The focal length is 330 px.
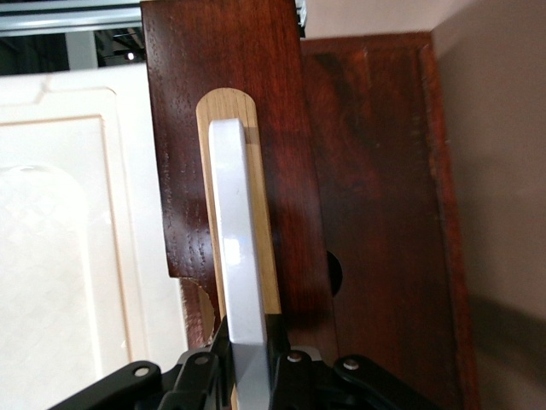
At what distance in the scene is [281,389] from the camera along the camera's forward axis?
3.58 inches

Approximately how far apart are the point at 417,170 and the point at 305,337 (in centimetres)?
14.4

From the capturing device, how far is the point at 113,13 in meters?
0.668

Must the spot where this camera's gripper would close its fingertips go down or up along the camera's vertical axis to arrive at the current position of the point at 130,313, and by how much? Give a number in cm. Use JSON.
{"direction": "down", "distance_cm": 2.0}

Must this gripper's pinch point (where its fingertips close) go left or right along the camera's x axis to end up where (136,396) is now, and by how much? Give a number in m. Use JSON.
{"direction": "left", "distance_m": 0.030}

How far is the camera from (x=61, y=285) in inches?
9.01

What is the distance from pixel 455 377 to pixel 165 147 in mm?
252

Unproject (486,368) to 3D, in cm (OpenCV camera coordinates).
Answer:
(14.5, 10.9, 22.6)

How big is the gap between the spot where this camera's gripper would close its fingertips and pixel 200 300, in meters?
0.079

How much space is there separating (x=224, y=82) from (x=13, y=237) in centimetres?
18.9

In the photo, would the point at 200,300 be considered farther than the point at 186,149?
Yes

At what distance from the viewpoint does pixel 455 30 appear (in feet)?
0.689

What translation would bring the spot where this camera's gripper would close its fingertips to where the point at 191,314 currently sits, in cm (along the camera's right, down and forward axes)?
(-4.6, 2.1, 6.7)

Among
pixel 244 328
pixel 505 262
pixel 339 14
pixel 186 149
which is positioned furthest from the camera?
pixel 339 14

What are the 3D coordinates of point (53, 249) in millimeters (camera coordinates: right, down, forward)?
(-154, 28, 228)

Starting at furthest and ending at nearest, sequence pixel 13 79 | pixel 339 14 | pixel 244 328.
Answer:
1. pixel 339 14
2. pixel 13 79
3. pixel 244 328

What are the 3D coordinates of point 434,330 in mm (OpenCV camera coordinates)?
(115, 88, 237)

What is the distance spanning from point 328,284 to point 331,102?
0.132m

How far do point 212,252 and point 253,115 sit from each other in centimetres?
6.8

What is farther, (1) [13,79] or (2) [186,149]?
(1) [13,79]

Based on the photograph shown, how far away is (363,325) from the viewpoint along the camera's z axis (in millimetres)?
235

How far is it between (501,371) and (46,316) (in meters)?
0.307

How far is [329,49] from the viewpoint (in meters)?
0.231

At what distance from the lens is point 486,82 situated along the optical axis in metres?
0.190

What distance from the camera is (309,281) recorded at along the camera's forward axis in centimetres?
16.2

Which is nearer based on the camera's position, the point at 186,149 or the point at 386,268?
the point at 186,149

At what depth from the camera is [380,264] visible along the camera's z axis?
0.771ft
